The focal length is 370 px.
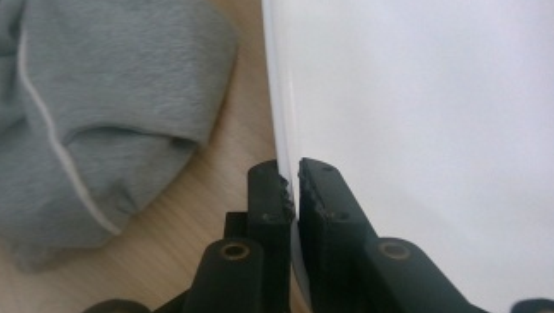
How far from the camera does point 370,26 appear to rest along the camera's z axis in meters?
0.216

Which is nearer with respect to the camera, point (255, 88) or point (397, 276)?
point (397, 276)

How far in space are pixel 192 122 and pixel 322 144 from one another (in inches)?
2.62

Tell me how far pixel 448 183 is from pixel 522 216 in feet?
0.129

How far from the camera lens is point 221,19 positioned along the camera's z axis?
20.2 cm

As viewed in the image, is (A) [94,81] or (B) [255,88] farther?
(B) [255,88]

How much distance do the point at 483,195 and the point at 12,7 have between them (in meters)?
0.231

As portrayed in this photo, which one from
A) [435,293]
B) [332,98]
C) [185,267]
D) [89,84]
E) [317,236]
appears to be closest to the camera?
[435,293]

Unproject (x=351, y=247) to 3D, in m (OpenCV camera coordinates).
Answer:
(0.015, 0.019, 0.076)

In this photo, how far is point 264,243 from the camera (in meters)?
0.078

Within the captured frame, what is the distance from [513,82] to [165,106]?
19.1cm

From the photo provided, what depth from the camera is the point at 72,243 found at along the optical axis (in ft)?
0.449

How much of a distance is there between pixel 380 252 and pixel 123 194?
0.107 meters

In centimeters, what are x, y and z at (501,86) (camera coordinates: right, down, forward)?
(12.5, -3.9, 21.5)

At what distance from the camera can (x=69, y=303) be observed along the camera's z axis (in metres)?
0.166

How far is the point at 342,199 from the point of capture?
0.276 ft

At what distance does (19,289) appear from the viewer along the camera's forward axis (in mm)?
167

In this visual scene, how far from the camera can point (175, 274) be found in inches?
6.82

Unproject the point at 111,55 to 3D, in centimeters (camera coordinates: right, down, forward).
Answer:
(-7.2, -4.4, 15.9)

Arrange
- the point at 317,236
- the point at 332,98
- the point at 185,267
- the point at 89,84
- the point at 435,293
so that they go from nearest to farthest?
the point at 435,293 → the point at 317,236 → the point at 89,84 → the point at 185,267 → the point at 332,98

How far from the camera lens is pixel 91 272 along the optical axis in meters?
0.171
